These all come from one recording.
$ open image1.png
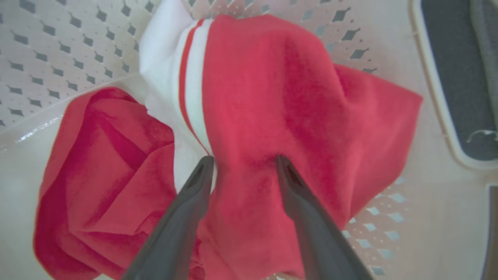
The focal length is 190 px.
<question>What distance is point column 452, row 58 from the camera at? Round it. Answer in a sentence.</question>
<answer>Point column 452, row 58 appears at a camera distance of 0.19 m.</answer>
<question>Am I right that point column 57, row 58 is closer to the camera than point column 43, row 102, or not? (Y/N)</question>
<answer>Y</answer>
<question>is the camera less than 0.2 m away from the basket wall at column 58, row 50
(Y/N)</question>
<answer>Y</answer>
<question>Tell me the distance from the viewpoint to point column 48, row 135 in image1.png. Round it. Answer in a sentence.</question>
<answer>The z-distance from the camera to point column 48, row 135 in image1.png is 0.15 m.</answer>
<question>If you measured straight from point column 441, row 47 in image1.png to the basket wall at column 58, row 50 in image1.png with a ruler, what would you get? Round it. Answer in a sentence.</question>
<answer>Between point column 441, row 47 in image1.png and the basket wall at column 58, row 50 in image1.png, the distance is 0.35 m.</answer>
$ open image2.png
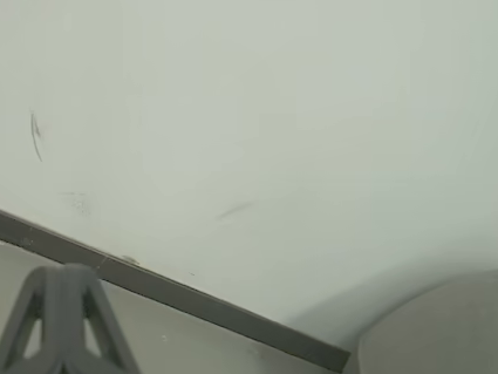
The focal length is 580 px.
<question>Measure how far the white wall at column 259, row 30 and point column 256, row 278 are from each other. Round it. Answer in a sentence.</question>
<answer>As the crow flies, the white wall at column 259, row 30 to point column 256, row 278 is 0.36 m.</answer>
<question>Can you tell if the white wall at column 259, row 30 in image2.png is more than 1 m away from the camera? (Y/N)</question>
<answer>N</answer>
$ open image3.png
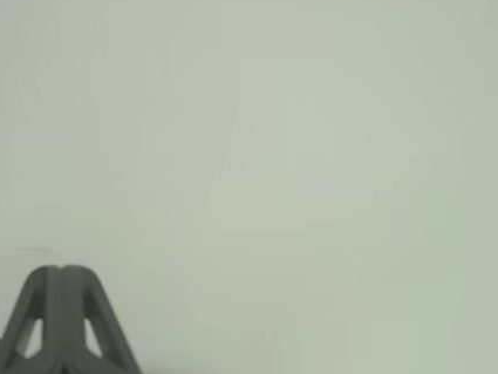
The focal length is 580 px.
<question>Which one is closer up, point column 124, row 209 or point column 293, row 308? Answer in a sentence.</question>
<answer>Comparing point column 124, row 209 and point column 293, row 308, the smaller distance from the camera belongs to point column 124, row 209.</answer>
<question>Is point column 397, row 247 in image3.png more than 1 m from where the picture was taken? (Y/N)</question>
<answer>N</answer>
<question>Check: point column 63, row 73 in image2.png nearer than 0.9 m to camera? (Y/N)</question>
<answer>Y</answer>
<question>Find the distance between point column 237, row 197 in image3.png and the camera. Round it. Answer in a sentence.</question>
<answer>The estimated depth of point column 237, row 197 in image3.png from the camera is 0.66 m.</answer>
